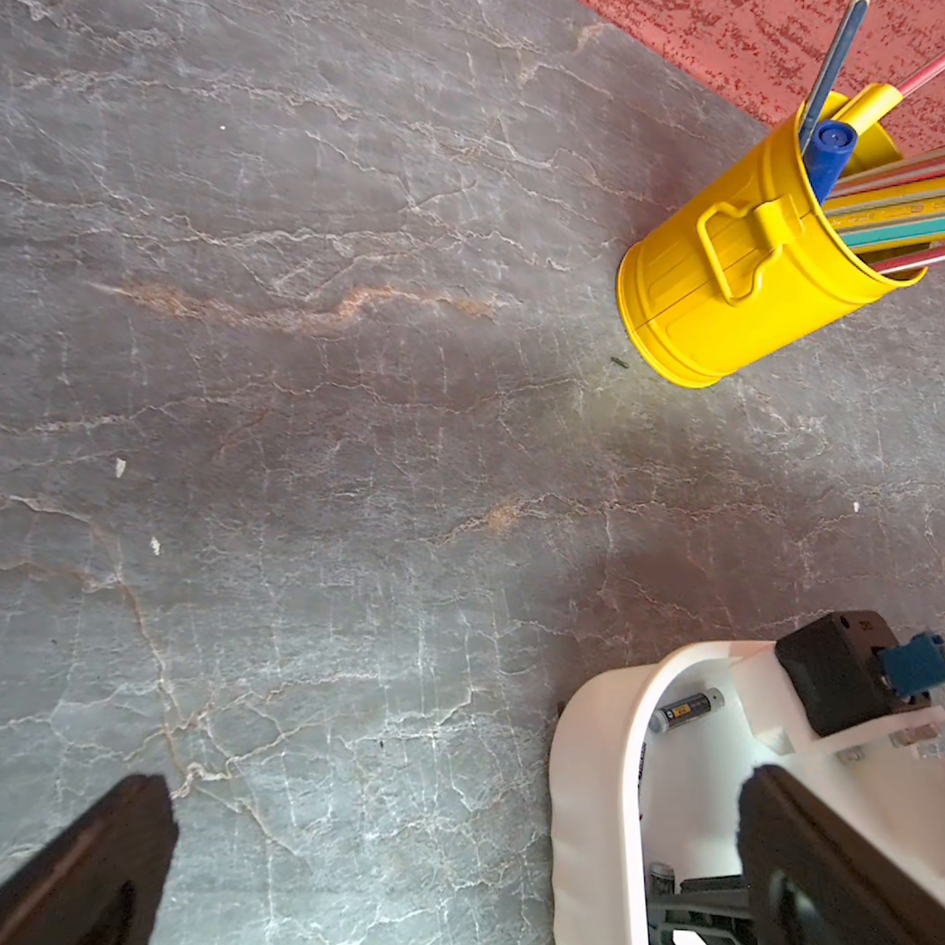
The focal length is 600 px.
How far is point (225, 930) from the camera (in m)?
0.189
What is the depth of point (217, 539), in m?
0.218
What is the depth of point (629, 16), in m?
0.438
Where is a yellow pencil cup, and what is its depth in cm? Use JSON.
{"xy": [744, 273], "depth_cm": 27.0}
